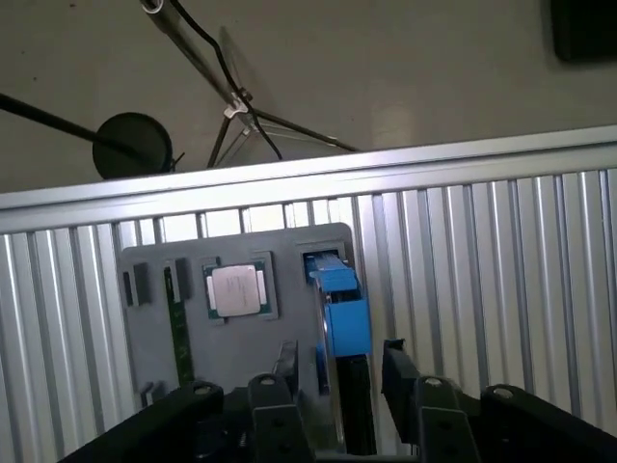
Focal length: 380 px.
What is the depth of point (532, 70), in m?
1.129
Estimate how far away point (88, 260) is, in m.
0.343
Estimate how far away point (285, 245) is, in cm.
33.4
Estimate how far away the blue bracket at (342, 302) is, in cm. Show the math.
True span: about 2.1 cm
Edges: (324, 309), (363, 296)
Apparent span = sqrt((363 - 324)^2 + (309 - 296)^2) = 41 px
Depth = focal length * true span / apparent span = 380 * 2.1 / 41 = 19.5 cm
